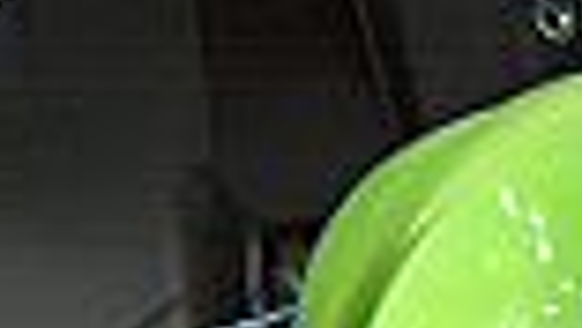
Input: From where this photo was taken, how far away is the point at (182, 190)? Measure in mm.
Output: 452
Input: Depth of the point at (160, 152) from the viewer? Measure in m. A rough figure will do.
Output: 0.45
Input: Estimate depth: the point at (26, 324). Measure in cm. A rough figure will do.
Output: 40
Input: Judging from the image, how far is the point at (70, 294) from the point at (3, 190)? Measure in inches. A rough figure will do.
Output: 3
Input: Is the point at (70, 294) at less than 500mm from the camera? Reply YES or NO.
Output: YES
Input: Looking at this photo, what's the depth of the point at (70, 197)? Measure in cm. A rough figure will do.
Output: 42
